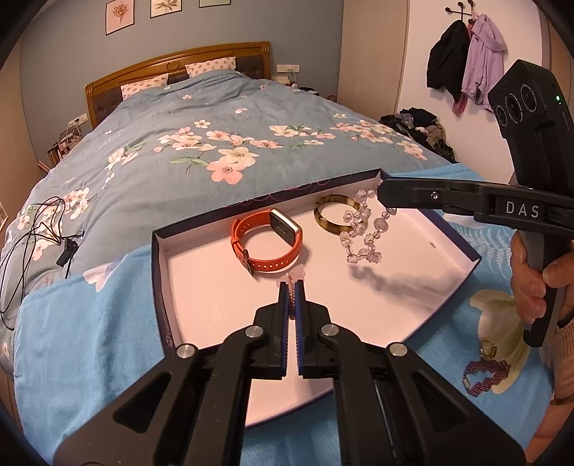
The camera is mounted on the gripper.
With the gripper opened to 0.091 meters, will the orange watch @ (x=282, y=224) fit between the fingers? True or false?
true
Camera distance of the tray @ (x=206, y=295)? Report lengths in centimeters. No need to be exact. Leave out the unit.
18
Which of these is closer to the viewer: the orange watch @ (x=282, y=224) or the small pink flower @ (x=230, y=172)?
orange watch
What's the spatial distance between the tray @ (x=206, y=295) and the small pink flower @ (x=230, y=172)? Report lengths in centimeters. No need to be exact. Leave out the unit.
30
